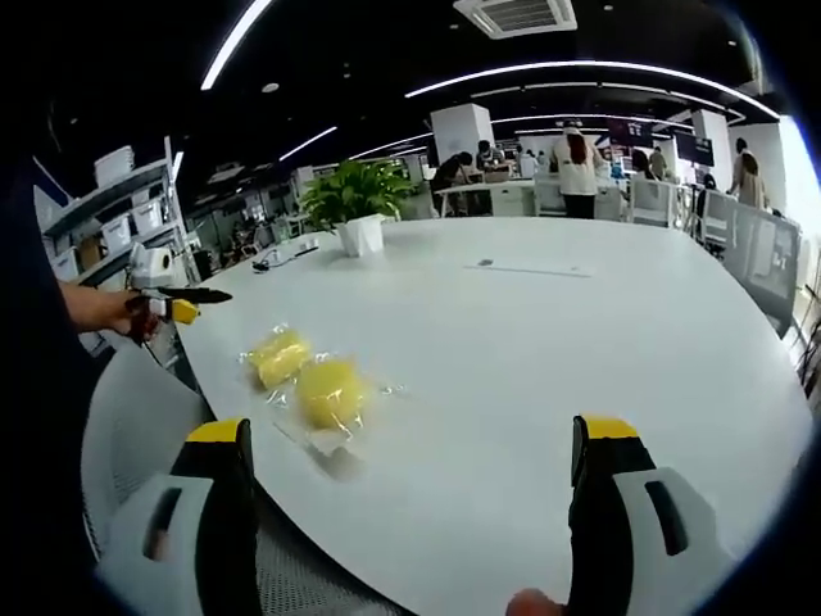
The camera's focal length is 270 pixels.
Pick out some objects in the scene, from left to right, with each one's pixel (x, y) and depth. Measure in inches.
1. yellow sponge in plastic: [276, 359], 13.3 in
2. yellow sponge in plastic: [330, 394], 10.1 in
3. potted green plant: [353, 202], 31.4 in
4. gray mesh chair: [549, 202], 109.7 in
5. gray mesh chair: [608, 200], 84.6 in

